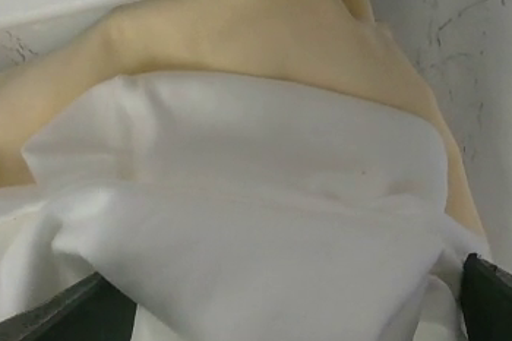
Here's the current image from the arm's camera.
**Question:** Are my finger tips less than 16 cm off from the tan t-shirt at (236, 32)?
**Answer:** Yep.

